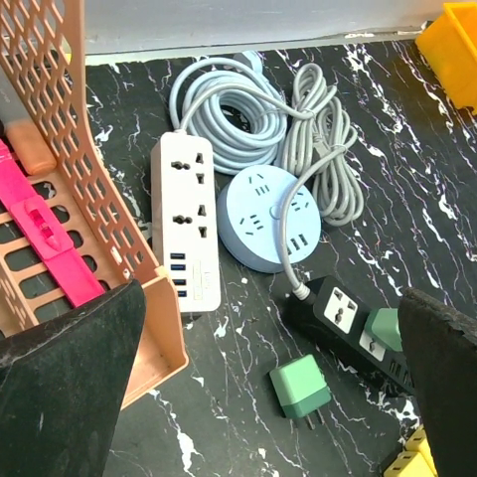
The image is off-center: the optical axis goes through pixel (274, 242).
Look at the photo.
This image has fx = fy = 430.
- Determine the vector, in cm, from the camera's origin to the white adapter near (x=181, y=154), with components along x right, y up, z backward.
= (-8.2, 7.7, -37.7)
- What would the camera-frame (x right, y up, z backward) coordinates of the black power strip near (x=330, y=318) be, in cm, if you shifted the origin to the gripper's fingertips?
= (5.4, -5.3, -25.0)
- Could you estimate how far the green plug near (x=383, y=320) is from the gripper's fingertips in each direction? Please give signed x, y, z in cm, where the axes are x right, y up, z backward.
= (10.4, -5.6, -25.4)
